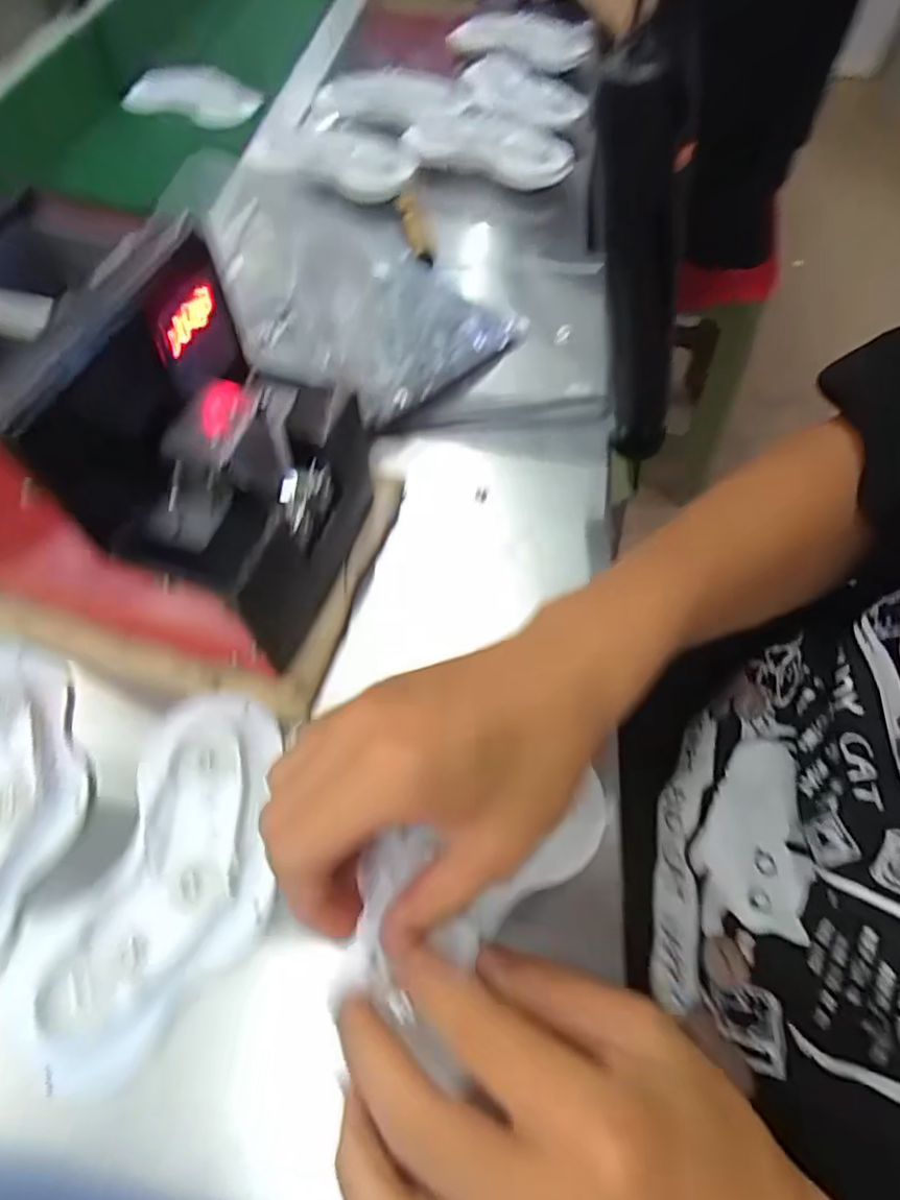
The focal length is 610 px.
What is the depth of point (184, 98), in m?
0.639
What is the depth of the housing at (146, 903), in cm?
24.9
